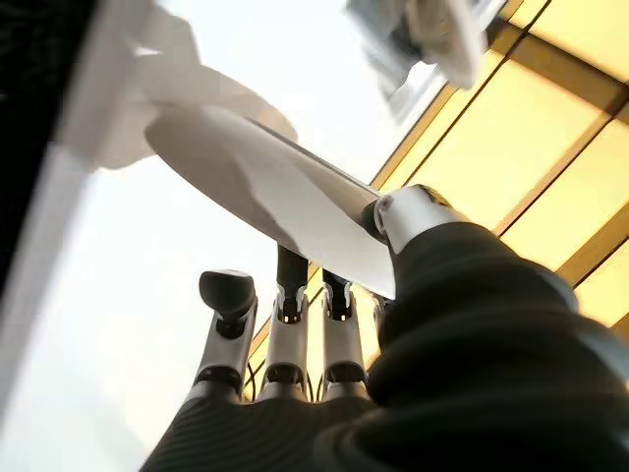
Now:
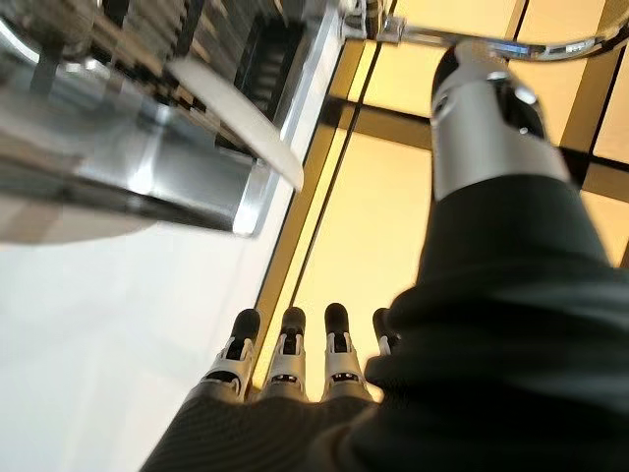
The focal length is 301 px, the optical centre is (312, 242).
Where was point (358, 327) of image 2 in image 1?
hidden
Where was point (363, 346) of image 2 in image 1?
hidden
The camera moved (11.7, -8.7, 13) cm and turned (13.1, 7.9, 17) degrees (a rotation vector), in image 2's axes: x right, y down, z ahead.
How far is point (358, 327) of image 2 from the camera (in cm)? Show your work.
Match in image 1: hidden, so can't triangulate
Estimated depth ≈ 59.9 cm
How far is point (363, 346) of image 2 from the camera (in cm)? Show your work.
Match in image 1: hidden, so can't triangulate
Estimated depth ≈ 59.7 cm
